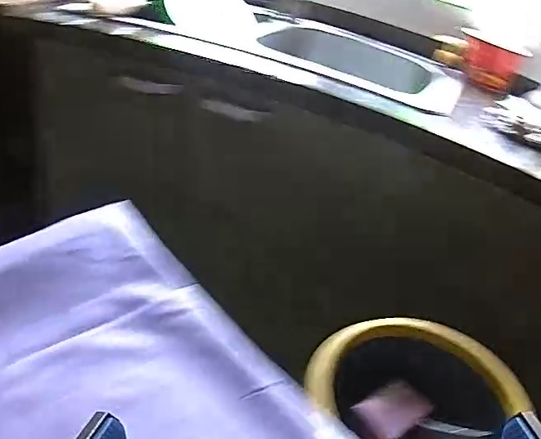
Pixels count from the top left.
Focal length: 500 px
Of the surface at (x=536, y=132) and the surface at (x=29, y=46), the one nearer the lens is the surface at (x=536, y=132).
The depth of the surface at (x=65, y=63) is 93.1 cm.
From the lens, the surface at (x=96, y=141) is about 98.8 cm away.
